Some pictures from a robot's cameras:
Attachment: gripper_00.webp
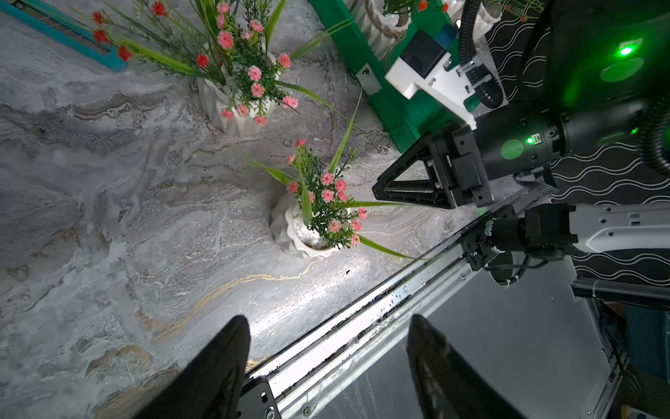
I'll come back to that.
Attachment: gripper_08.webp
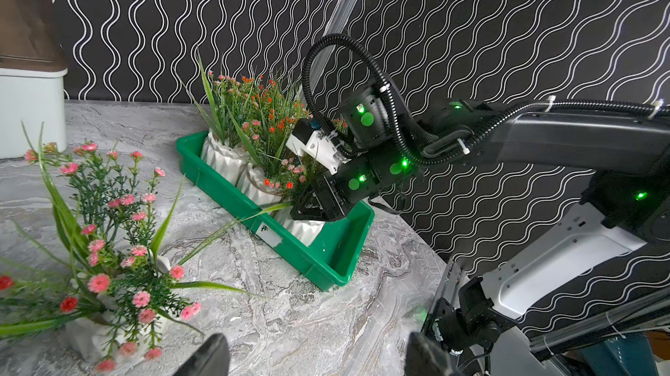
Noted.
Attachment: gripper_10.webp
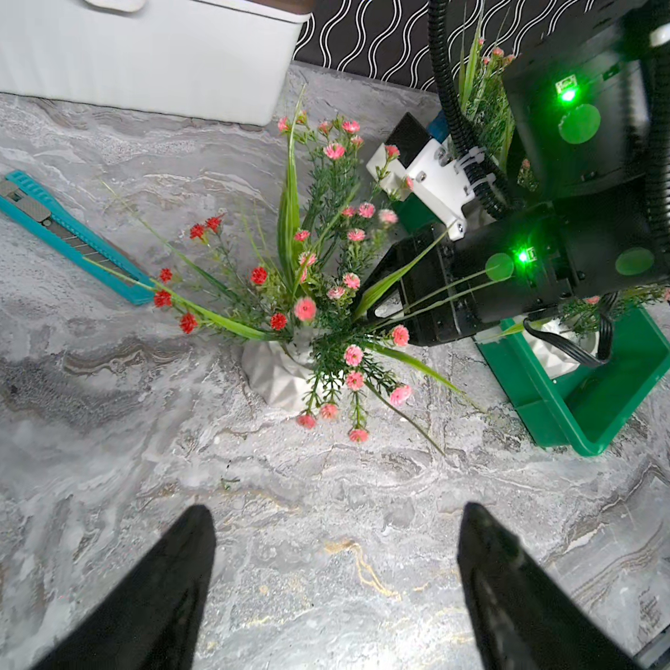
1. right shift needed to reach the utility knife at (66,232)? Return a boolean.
False
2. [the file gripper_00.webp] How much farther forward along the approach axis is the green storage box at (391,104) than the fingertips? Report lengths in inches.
13.8 inches.
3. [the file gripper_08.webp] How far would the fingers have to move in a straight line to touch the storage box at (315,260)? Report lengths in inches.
12.3 inches.
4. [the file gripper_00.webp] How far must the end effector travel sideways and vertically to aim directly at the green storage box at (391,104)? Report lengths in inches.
4.1 inches to the right and 1.6 inches up.
